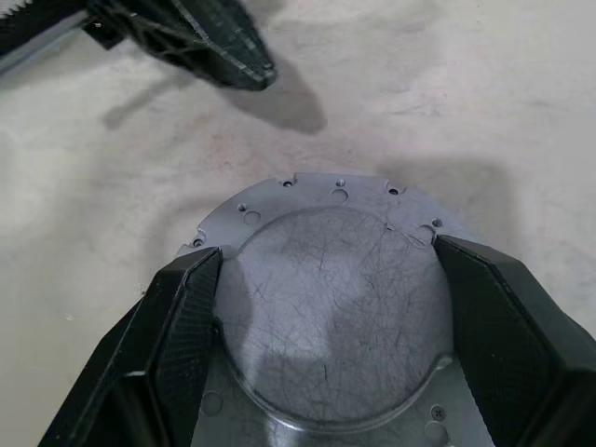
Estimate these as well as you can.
Prompt: I'd like the distance from the camera to the point @ x=335, y=306. Roughly is fine.
Response: 9 cm

Prompt: Please give distance of the point @ x=335, y=306 from pixel x=449, y=27. Roughly is fine.
Response: 18 cm

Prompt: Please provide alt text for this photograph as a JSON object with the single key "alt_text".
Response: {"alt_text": "A grey object with a round central area and small holes around its rim, seen between two black gripper fingers above a pale surface."}

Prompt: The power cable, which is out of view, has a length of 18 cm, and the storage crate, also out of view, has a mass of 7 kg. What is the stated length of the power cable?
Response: 18 cm

Prompt: Give the depth of the point @ x=278, y=200 relative to the camera. Roughly is fine.
Response: 11 cm

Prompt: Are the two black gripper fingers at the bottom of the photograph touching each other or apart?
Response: They are apart.

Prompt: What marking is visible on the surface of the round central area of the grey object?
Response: The surface is covered with many fine scratches running in various directions.

